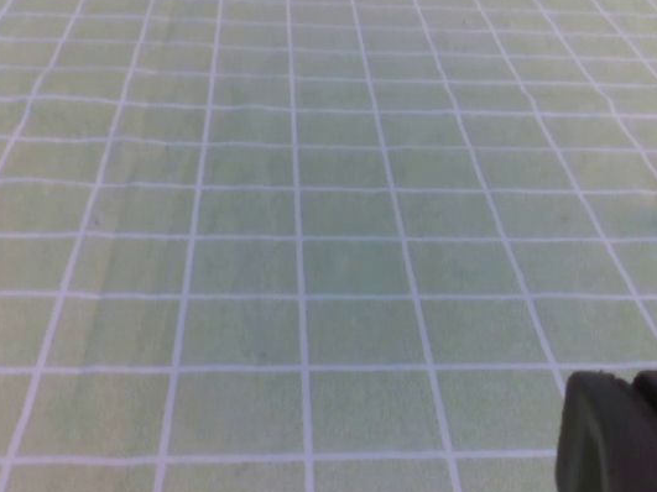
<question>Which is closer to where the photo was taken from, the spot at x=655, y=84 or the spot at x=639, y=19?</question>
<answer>the spot at x=655, y=84</answer>
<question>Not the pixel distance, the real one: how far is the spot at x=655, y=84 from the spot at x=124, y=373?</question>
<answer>39.4 cm</answer>
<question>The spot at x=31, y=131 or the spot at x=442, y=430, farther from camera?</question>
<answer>the spot at x=31, y=131</answer>
